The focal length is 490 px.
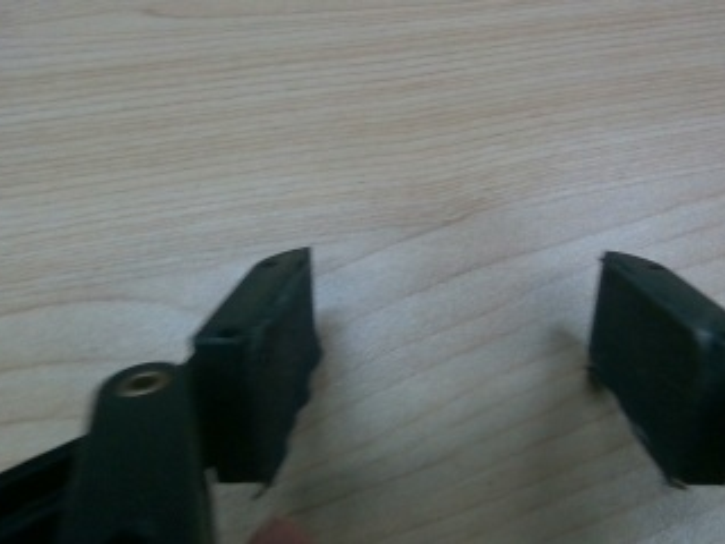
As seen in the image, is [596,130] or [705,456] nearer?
[705,456]

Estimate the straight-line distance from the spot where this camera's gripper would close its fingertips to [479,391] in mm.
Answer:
22

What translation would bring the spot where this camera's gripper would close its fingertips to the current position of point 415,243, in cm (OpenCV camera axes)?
(-0.8, -1.3, 0.5)

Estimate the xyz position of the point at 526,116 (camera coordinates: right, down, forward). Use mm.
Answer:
(45, -43, 131)

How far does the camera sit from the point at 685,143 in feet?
0.404

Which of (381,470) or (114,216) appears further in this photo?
(114,216)

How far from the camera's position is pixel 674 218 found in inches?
4.48

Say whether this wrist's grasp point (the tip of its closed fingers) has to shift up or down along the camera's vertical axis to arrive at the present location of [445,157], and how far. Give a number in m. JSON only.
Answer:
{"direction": "up", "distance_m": 0.036}

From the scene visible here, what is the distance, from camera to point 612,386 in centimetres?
9.0

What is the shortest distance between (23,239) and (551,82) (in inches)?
5.63

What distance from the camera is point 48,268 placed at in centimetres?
12.0

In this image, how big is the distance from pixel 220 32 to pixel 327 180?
0.066 metres

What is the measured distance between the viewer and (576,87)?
0.134m

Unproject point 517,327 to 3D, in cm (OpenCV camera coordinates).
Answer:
(3.4, 1.2, 10.5)

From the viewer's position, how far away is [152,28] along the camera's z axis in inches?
6.11

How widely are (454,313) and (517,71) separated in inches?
3.07

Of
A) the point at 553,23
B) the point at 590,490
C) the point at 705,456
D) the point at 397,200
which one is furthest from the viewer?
the point at 553,23

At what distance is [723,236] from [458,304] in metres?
0.068

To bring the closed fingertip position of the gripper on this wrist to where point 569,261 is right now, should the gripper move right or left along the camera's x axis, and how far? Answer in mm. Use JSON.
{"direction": "right", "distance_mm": 27}

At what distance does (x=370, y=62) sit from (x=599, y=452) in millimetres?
118

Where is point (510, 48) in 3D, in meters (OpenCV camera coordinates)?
(0.044, -0.067, 0.142)

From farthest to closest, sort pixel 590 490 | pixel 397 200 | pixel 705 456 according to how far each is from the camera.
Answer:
pixel 397 200
pixel 590 490
pixel 705 456

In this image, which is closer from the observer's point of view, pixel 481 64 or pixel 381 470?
pixel 381 470

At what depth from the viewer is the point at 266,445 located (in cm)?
7.0

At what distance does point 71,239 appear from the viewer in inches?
4.87

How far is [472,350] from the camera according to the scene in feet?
0.341

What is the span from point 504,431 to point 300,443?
41 mm
